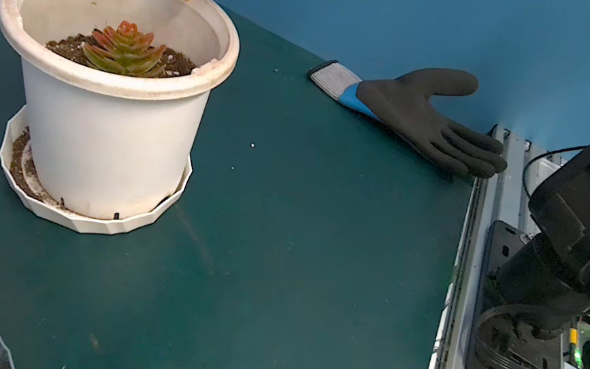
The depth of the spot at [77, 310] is 29.5 cm.
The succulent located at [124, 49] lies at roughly 31.0 cm from the camera.
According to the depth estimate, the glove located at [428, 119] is 57.9 cm from the camera.
